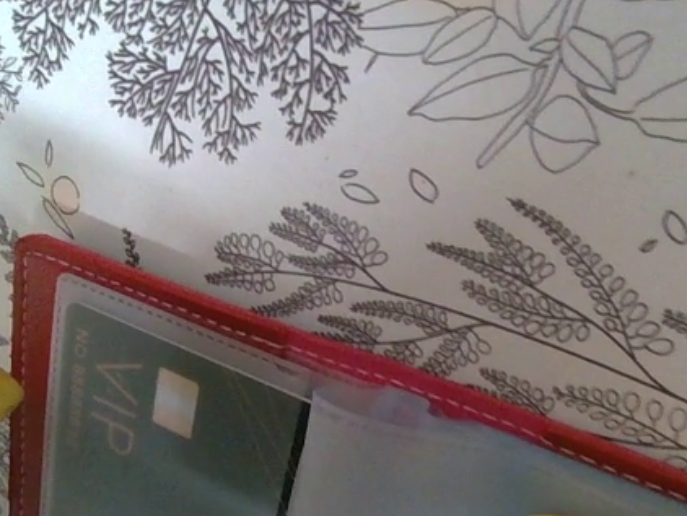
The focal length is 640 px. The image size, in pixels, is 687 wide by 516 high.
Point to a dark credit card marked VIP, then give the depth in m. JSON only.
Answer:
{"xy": [152, 422], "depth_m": 0.122}

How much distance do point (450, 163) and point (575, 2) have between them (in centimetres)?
2.6

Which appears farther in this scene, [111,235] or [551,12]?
[111,235]

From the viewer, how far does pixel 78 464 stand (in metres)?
0.132

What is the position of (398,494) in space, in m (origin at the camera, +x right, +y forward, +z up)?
(0.009, 0.098, -0.038)

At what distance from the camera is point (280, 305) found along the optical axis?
10.8 cm

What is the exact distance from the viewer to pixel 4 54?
0.126m

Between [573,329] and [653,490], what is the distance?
0.082 ft

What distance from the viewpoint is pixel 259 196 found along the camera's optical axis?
10.7 cm

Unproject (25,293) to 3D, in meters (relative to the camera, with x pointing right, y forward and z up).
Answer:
(-0.064, 0.129, -0.007)

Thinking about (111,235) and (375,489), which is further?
(111,235)

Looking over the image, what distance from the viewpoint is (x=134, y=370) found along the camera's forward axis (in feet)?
0.400

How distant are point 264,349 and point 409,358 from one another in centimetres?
2.5

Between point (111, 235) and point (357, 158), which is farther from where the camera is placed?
point (111, 235)

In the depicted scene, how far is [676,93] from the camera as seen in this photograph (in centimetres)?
7.9

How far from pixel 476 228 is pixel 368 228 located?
17 mm

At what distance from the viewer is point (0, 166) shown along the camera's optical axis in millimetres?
132

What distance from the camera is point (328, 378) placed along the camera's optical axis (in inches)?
4.01
